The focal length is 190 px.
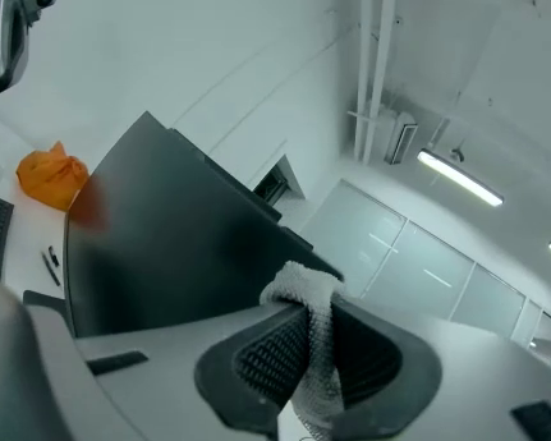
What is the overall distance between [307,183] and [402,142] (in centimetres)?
143.0

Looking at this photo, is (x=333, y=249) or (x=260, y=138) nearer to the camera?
(x=260, y=138)

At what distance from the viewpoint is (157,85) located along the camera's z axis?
0.78 m

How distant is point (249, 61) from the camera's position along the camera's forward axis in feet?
3.32

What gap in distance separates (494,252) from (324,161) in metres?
2.92

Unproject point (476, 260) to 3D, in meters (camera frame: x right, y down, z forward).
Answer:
(2.714, 0.636, 1.791)

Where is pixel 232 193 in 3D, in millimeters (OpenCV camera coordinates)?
(-37, -22, 164)

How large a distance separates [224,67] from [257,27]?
0.33 metres

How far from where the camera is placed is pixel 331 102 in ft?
6.21

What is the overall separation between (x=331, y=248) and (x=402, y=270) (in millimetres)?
999

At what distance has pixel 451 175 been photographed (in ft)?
5.23

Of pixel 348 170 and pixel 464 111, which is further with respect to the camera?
pixel 348 170

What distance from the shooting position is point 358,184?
268.9cm

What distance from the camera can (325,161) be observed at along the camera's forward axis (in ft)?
8.73

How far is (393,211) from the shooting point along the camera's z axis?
2416 millimetres

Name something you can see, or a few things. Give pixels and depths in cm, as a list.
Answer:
- dark screen [164, 248]: 16.7 cm
- white knitted cloth [317, 370]: 9.5 cm

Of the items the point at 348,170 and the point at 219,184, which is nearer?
the point at 219,184

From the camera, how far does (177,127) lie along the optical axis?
1.00 metres
